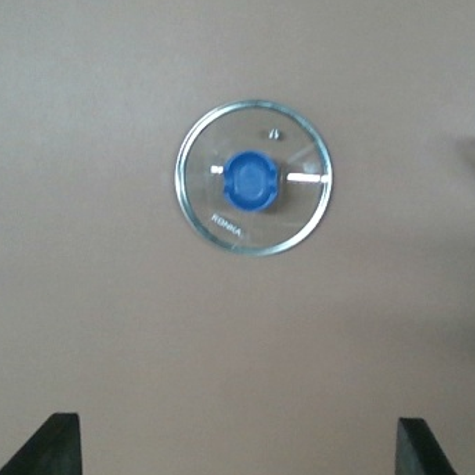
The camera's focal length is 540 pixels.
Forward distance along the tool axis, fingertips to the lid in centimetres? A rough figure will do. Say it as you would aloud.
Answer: Thirty-nine centimetres.
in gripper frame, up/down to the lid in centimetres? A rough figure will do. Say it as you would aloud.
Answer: Ten centimetres up.
